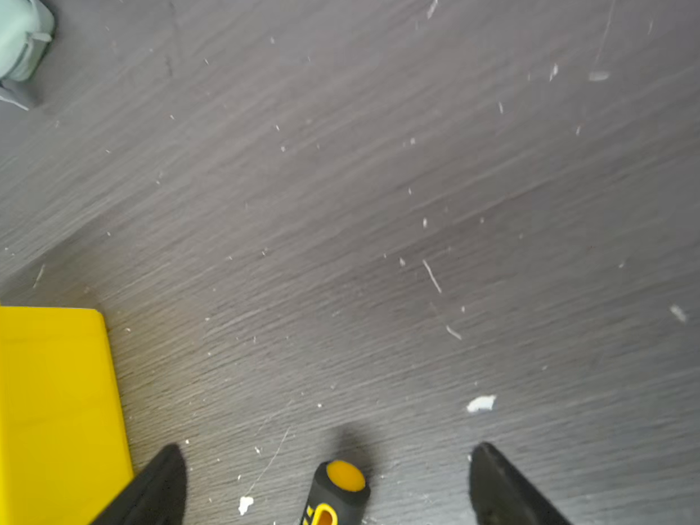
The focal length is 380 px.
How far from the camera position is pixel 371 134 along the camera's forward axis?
20.2 cm

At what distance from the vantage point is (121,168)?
273 millimetres

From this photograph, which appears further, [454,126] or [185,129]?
[185,129]

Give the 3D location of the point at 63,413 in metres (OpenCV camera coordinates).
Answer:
(-0.161, 0.079, 0.212)

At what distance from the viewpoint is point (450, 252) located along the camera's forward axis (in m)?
0.182

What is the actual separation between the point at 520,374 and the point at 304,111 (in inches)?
6.71

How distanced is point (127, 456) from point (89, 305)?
10.3cm

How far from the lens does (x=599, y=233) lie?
0.523ft

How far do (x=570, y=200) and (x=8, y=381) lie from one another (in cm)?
28.6

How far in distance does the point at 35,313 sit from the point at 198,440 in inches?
4.71

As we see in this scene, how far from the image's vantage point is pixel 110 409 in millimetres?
239

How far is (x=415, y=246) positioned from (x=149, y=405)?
0.630 ft

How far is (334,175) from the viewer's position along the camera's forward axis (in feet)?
0.682

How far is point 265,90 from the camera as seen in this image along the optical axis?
231mm

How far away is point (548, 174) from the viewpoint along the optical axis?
0.168 m

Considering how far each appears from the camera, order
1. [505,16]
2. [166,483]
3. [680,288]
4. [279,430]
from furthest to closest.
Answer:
1. [279,430]
2. [505,16]
3. [680,288]
4. [166,483]

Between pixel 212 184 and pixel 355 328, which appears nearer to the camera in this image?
pixel 355 328

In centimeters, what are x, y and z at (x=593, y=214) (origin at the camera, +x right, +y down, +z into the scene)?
(10.2, -1.9, 16.1)

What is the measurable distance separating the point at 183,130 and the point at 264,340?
147mm

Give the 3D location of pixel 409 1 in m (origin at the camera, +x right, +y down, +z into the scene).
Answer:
(0.032, -0.133, 0.200)

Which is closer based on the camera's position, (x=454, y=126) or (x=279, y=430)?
(x=454, y=126)

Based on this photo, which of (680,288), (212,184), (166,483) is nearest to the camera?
(166,483)

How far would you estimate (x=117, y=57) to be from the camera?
0.949ft
